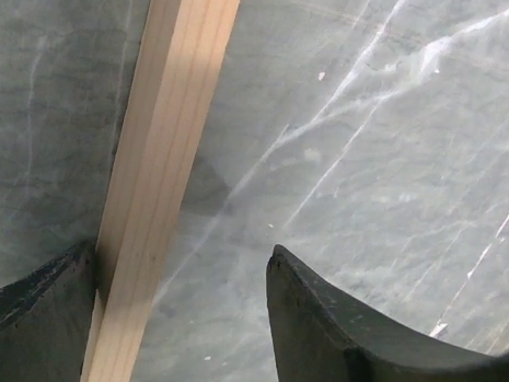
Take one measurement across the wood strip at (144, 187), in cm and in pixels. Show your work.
Real size ≈ 2.2 cm
Edge pixels: (111, 178), (181, 198)
Size in the image = √((181 - 111)² + (198 - 178)²) = 73 px
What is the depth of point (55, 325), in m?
0.10
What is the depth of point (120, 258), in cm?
13.5
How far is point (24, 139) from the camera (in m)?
0.13
